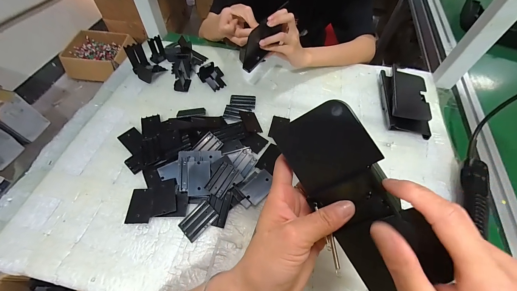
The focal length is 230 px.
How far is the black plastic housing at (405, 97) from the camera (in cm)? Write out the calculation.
Edge pixels: (394, 65), (408, 132)
Physical span ~ 14.5 cm
Span in the image = sqrt((408 - 394)**2 + (132 - 65)**2) = 68 px
Depth = focal length * physical span / span in the image = 230 * 14.5 / 68 = 49.0 cm
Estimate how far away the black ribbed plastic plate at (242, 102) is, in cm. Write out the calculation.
Edge pixels: (229, 102), (255, 103)
Physical span ~ 5.7 cm
Span in the image = sqrt((255 - 229)**2 + (103 - 102)**2) = 26 px
Depth = focal length * physical span / span in the image = 230 * 5.7 / 26 = 50.4 cm
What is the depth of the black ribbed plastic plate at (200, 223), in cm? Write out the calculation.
Edge pixels: (184, 235), (212, 207)
Physical span ~ 6.1 cm
Span in the image = sqrt((212 - 184)**2 + (235 - 207)**2) = 40 px
Depth = focal length * physical span / span in the image = 230 * 6.1 / 40 = 35.1 cm
